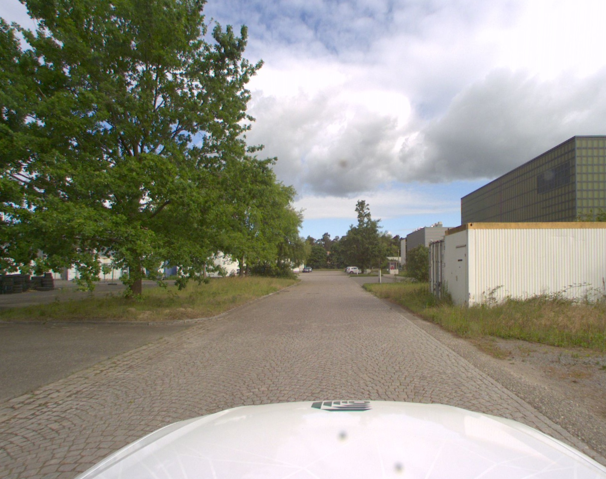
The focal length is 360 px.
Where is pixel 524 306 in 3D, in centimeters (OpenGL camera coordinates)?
(581, -174, -878)

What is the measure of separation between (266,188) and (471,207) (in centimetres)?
3739

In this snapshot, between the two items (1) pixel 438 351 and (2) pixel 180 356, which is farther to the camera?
(2) pixel 180 356

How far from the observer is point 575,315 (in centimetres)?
757

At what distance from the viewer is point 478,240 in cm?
1054

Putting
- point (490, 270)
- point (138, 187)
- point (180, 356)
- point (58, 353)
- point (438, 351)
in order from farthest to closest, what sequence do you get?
point (138, 187)
point (490, 270)
point (58, 353)
point (180, 356)
point (438, 351)

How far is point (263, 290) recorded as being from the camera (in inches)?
847

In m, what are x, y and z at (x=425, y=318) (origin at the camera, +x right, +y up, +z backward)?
(3.61, -2.28, -10.05)

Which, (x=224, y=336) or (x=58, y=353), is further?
(x=224, y=336)

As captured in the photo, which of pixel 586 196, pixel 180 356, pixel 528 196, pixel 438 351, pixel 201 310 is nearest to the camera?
pixel 438 351

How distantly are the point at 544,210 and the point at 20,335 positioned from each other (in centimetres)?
3253

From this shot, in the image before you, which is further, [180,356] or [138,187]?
[138,187]

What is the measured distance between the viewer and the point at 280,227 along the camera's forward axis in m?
30.4

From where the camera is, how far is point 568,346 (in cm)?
606

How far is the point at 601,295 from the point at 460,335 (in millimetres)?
6071

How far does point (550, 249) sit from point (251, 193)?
9.51 m

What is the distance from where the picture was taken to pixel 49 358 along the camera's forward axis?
6823 millimetres

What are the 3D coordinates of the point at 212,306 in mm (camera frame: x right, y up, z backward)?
(-3202, -2387, -13103)

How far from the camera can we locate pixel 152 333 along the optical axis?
9.49 metres

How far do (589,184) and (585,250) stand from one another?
18.1 meters

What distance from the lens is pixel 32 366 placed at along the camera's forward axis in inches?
247

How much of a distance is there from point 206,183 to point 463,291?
8.79 m

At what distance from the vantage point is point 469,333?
745 centimetres
